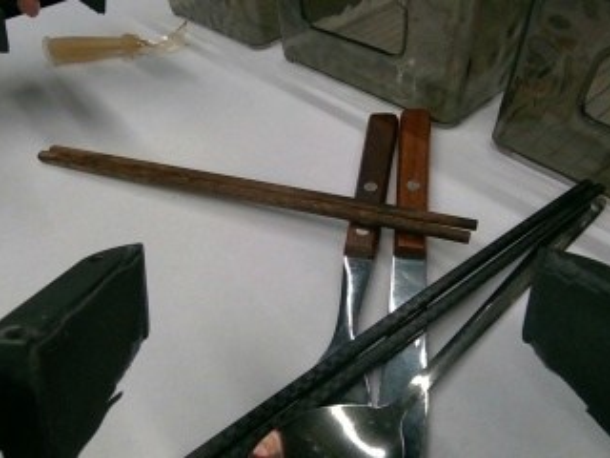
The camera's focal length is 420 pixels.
In this picture, how far from the camera is the spot at x=161, y=416? [inches] A rough figure will do.
Estimated at 5 inches.
At what distance from the camera does the spot at x=496, y=418 appear? [inches] A rough figure will do.
It's 5 inches away.
Is it more than 8.4 inches from the camera to the spot at x=124, y=117?
yes
For the spot at x=63, y=142 and the spot at x=244, y=327, whose distance to the camera is larger?
The spot at x=63, y=142 is farther.
